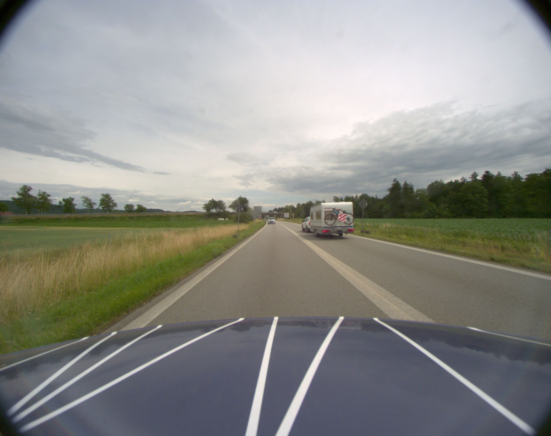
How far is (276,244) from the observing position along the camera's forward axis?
1253 centimetres

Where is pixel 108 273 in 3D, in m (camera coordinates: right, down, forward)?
(-5.37, 1.71, 6.17)

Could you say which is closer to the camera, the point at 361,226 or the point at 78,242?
the point at 361,226

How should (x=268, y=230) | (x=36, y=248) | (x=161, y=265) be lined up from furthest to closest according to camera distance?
1. (x=268, y=230)
2. (x=36, y=248)
3. (x=161, y=265)

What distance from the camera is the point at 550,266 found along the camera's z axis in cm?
668

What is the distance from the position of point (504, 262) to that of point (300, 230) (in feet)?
60.6

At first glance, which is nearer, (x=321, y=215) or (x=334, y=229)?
(x=334, y=229)

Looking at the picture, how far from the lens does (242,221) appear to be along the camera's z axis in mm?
60794

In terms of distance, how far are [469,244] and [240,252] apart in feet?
47.0

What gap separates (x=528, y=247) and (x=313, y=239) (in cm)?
1204

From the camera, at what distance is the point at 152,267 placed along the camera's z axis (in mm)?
7378

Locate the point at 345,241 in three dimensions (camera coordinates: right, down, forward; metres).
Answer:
(4.56, 1.41, 12.72)

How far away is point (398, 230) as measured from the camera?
23.0 m

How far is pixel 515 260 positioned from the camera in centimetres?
718

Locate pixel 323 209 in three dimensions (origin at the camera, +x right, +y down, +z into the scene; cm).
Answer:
(297, -69, 1214)

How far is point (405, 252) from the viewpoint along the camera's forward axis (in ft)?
27.8

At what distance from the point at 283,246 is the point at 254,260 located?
12.4 feet

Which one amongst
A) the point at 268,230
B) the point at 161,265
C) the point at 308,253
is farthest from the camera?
the point at 268,230

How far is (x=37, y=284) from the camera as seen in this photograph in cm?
482

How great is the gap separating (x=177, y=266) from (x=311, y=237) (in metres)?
11.2

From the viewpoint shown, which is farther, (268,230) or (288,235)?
(268,230)

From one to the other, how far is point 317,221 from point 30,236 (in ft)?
107

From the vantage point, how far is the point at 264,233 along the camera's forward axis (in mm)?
21471
